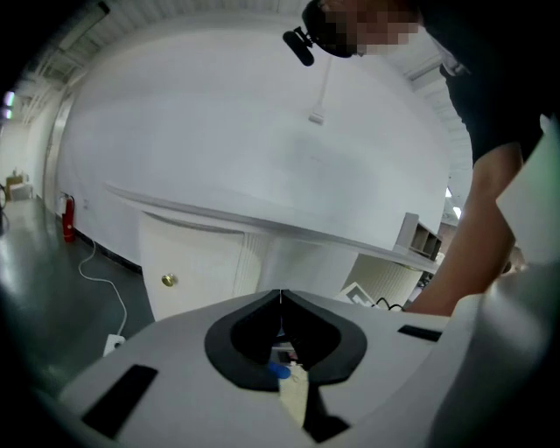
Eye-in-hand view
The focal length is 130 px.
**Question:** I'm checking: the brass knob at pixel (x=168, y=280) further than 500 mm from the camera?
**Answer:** No

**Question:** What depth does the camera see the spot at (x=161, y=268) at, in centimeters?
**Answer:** 20.4 cm

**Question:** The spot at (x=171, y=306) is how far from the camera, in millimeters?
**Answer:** 234 mm

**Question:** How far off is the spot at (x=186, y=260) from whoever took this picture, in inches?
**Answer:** 8.6 in

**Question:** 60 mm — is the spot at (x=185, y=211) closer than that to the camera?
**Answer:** No

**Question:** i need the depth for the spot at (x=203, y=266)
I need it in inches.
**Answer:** 9.2 in

